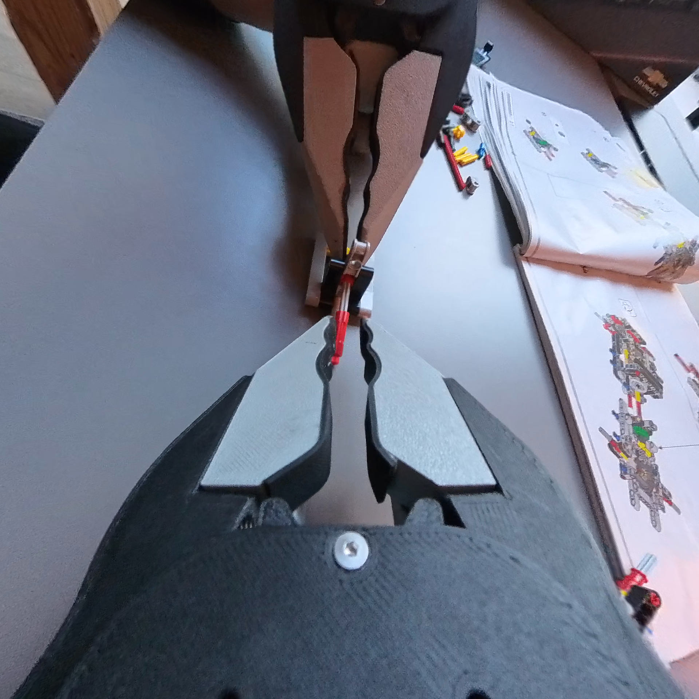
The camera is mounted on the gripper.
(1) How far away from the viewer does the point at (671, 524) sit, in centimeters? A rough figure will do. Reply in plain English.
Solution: Seen from the camera, the point at (671, 524) lies at a depth of 19 centimeters.
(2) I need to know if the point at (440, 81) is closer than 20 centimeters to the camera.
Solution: Yes
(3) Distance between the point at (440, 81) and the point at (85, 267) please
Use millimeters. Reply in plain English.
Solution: The distance separating the point at (440, 81) and the point at (85, 267) is roughly 194 millimeters.
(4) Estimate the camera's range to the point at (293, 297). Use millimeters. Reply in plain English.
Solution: From where the picture was taken, the point at (293, 297) is about 176 millimeters away.
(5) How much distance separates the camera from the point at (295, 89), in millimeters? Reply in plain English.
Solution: The point at (295, 89) has a depth from the camera of 137 millimeters.
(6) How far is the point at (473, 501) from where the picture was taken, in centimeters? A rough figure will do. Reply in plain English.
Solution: The range from the camera to the point at (473, 501) is 6 centimeters.
